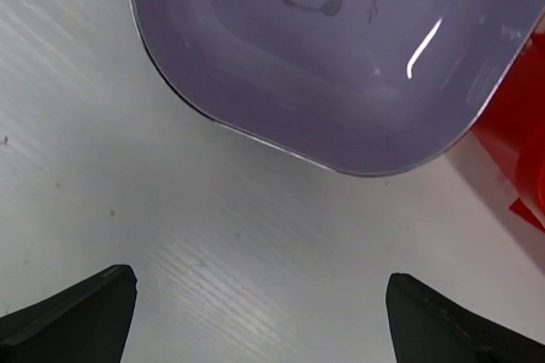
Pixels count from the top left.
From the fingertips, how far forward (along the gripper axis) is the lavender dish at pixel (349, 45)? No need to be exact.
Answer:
approximately 11 cm
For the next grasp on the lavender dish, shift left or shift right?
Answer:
right
